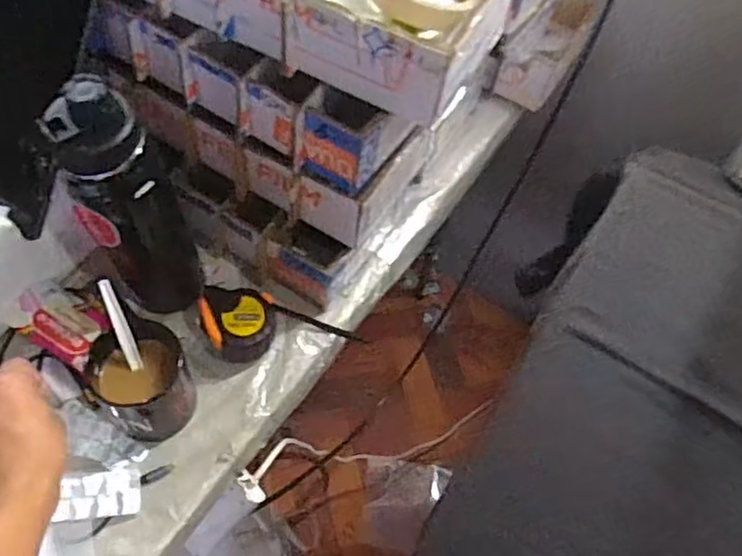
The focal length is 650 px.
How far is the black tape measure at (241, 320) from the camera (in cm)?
64.5
